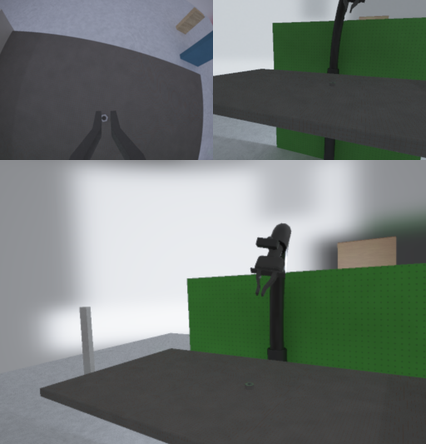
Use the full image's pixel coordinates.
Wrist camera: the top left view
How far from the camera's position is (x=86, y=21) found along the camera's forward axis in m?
1.541

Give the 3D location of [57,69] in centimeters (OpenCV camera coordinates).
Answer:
(-19.7, -4.4, 42.6)

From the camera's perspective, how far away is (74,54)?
18.05 inches

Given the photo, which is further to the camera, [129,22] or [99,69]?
[129,22]

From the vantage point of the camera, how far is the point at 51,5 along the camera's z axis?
1538 mm

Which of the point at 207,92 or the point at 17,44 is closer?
the point at 17,44

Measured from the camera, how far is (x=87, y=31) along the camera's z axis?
1.489m

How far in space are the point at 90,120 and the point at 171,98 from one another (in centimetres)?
39.3

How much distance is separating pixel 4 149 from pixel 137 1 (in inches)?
111.29

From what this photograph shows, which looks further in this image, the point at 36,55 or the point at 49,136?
the point at 36,55

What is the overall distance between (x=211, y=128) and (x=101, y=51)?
8.554ft

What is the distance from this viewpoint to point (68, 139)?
1.174 feet

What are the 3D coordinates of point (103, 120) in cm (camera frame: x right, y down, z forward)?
(-1.1, 14.7, 39.0)

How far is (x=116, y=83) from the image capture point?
457 millimetres

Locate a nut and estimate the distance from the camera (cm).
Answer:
(106, 118), 39.9 cm

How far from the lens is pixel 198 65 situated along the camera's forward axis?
5.691 ft

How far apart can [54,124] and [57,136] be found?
0.154 feet

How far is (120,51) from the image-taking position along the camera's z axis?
506 millimetres
